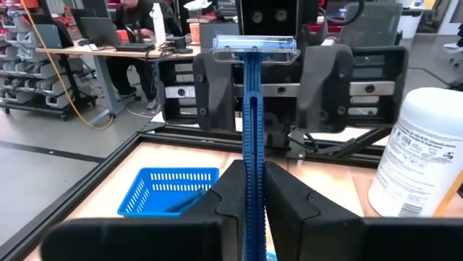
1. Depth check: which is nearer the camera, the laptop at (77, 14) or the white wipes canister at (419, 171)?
The nearer one is the white wipes canister.
